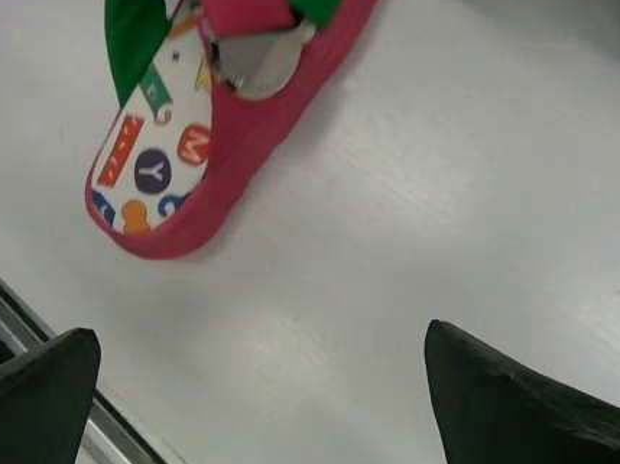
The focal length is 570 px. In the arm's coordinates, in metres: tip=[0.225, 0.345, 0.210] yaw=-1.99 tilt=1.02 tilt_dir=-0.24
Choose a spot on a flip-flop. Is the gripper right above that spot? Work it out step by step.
Flip-flop: pixel (217, 75)
Going straight down, the gripper lands at: (364, 335)
Error right in the image ≈ -0.052 m
Error up in the image ≈ 0.122 m
Image right, in the arm's axes = (cos(yaw), sin(yaw)) = (cos(-1.99), sin(-1.99)) = (-0.407, -0.913)
Image up, in the arm's axes = (-sin(yaw), cos(yaw)) = (0.913, -0.407)
Move = error right · image right + error up · image up = -0.052 · (-0.407, -0.913) + 0.122 · (0.913, -0.407) = (0.133, -0.002) m
New position = tip + move = (0.225, 0.345) + (0.133, -0.002) = (0.358, 0.343) m
Length of the move = √(0.133² + (-0.002)²) = 0.133 m
Lined up (within 0.02 m)? 0.133 ≥ 0.02, so no
